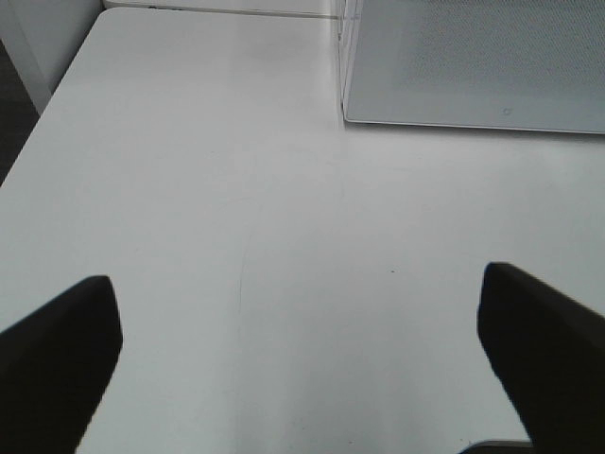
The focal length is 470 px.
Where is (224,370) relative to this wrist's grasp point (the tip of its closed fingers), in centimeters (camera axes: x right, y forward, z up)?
(-5.8, 23.5, -9.2)

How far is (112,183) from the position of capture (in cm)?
47.0

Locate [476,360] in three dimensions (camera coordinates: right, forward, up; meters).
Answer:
(0.138, 0.368, -0.121)

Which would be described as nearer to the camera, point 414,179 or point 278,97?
point 414,179

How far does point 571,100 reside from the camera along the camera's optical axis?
0.497 m

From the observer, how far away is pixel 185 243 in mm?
428

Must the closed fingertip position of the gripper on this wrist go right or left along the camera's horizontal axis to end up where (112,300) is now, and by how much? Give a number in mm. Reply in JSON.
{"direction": "left", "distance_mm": 48}

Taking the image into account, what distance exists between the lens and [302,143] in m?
0.520

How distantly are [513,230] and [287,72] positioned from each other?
0.333 metres

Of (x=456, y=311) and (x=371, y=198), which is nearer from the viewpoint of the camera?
(x=456, y=311)

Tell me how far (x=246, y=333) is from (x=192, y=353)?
0.043 m

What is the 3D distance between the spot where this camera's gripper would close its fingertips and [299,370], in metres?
0.254

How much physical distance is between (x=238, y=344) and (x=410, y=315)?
143 mm

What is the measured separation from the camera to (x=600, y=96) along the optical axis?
0.491 metres

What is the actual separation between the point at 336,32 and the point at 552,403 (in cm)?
64.3

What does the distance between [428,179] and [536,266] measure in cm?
13.2

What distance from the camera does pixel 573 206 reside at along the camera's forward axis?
47.4 centimetres

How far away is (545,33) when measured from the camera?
0.439m

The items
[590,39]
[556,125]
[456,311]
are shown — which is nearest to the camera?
[456,311]

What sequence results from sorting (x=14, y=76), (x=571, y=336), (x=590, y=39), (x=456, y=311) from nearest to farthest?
(x=571, y=336) < (x=456, y=311) < (x=590, y=39) < (x=14, y=76)

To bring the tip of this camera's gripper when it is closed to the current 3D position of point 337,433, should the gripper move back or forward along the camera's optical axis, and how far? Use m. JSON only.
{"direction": "forward", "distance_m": 0.209}

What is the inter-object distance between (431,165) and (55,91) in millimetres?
470

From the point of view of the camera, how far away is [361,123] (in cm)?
54.2

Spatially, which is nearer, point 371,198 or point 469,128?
point 371,198

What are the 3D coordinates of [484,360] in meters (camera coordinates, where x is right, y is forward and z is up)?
(0.144, 0.369, -0.121)

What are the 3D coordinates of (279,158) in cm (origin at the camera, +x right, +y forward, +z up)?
(-2.3, 50.3, 5.2)

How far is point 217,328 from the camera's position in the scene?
376 mm
